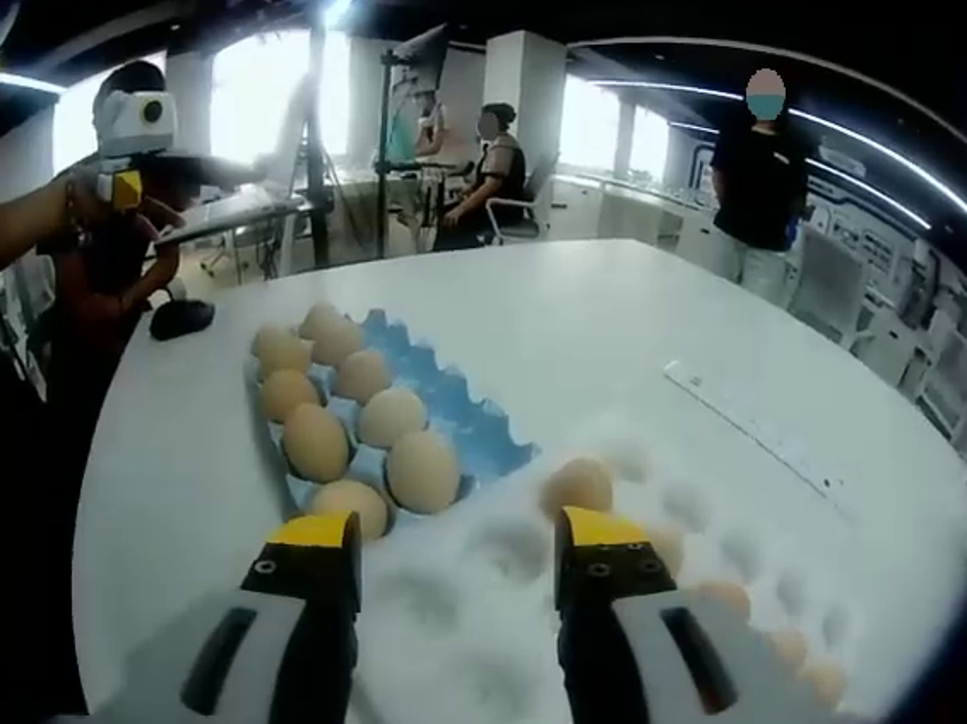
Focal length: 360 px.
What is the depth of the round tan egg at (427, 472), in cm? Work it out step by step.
Real span ~ 3.9 cm
Edge pixels: (387, 472), (459, 472)
Span in the image = 459 - 387 = 72 px
Depth = focal length * real span / span in the image = 360 * 3.9 / 72 = 19.5 cm
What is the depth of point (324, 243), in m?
0.735
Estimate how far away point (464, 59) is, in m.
3.764
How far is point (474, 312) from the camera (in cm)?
44.5
